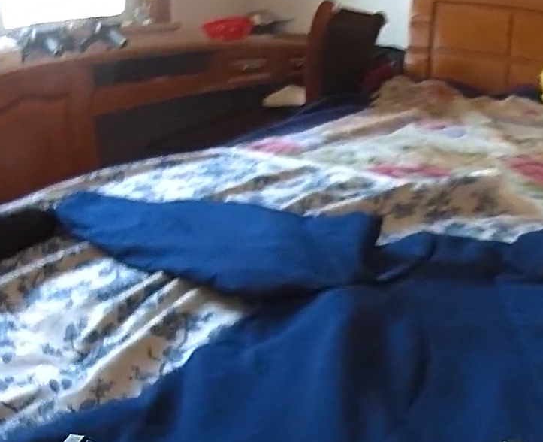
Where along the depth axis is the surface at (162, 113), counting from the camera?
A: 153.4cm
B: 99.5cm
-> A
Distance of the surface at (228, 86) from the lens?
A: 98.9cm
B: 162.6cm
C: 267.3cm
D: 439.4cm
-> B
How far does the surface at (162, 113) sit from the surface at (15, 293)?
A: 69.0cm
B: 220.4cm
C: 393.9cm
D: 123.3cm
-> D
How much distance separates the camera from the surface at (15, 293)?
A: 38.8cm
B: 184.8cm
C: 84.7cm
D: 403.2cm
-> A
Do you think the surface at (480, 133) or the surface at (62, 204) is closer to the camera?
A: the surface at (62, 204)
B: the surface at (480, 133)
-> A
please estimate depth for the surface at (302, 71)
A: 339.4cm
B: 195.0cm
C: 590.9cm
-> B
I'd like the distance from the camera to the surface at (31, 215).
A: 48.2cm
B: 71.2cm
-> A
